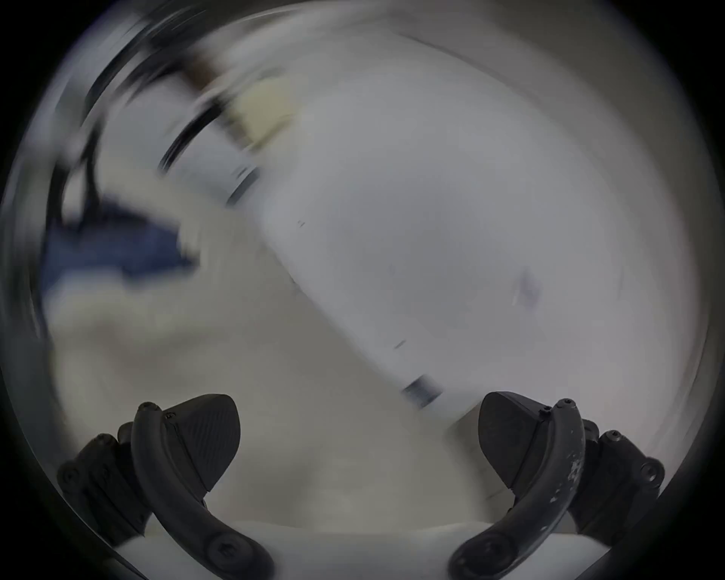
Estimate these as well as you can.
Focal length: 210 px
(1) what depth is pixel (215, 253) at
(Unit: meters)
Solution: 0.792 m
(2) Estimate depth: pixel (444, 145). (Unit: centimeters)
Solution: 105.1 cm
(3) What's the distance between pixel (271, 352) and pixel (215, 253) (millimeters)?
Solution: 551 mm
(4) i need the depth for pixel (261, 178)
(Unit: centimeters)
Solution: 131.4 cm
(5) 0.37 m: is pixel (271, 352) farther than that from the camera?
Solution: Yes
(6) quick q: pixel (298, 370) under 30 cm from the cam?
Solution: No
